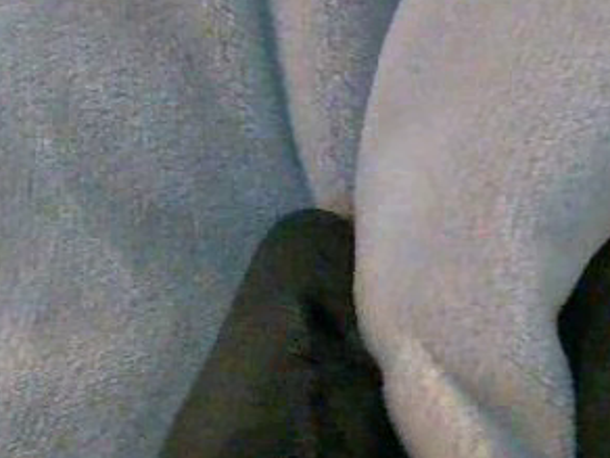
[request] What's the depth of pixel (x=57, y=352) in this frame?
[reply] 91 mm
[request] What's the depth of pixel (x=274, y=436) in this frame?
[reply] 61 mm
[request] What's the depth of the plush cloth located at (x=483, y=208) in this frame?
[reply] 67 mm
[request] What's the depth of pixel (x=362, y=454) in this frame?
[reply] 63 mm
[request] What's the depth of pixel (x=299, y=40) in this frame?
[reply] 89 mm
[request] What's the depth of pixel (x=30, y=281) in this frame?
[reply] 95 mm
